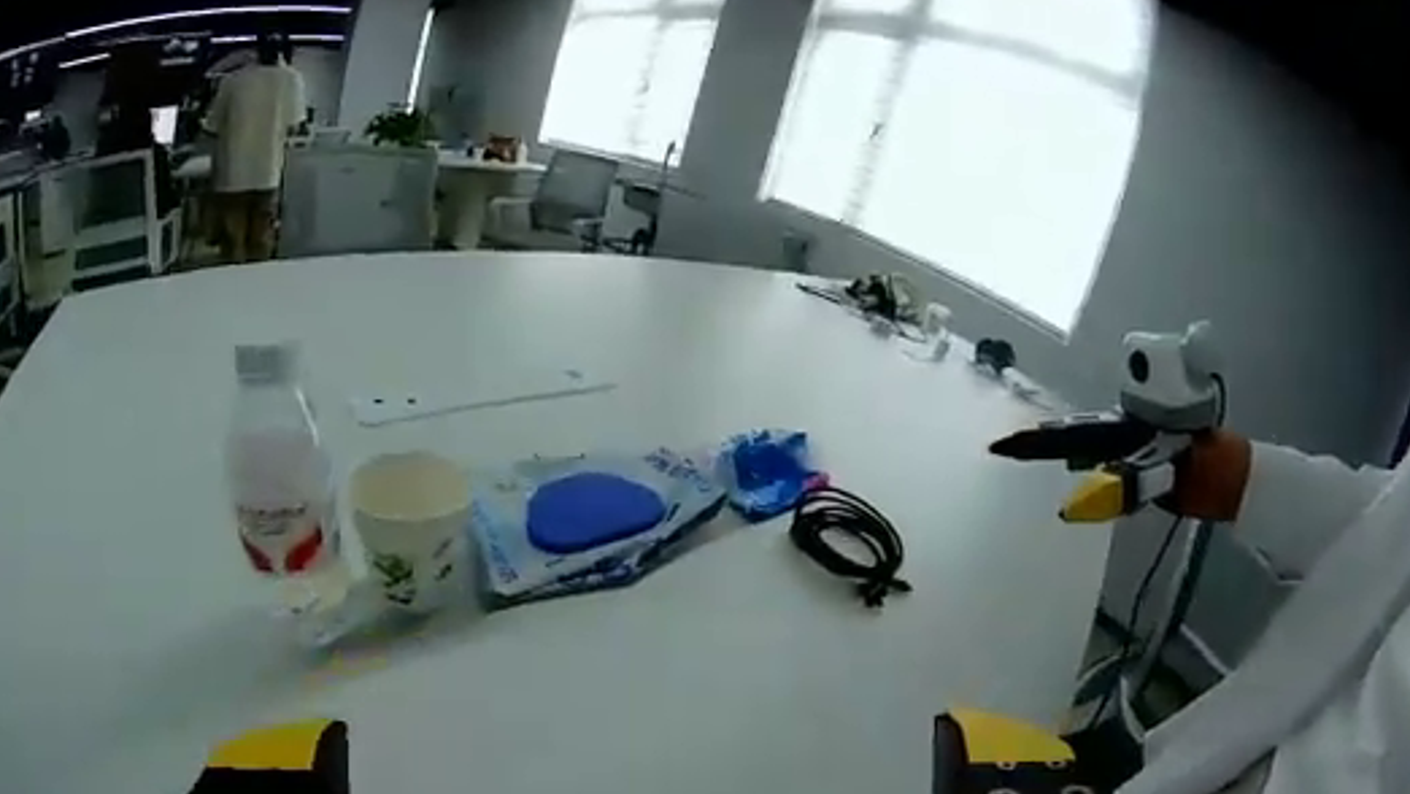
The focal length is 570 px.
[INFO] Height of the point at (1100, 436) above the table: 199 mm
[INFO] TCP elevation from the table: 161 mm
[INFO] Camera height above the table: 269 mm
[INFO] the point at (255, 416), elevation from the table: 144 mm
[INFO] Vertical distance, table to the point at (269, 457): 128 mm
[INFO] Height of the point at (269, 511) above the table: 103 mm
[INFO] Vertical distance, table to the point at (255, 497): 109 mm
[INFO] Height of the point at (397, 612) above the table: 0 mm
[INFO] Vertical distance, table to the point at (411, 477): 73 mm
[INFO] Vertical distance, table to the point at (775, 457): 21 mm
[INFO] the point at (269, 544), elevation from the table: 83 mm
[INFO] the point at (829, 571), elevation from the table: 0 mm
